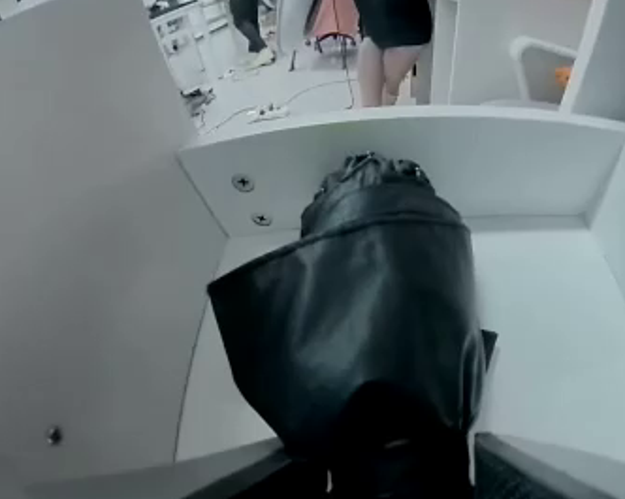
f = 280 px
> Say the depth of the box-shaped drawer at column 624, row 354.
9.4 centimeters
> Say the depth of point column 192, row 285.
18.9 centimeters
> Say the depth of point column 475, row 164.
15.6 centimeters
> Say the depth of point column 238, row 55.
339.8 centimeters
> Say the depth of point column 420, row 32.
83.0 centimeters
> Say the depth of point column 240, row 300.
9.3 centimeters
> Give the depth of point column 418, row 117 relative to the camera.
14.4 centimeters
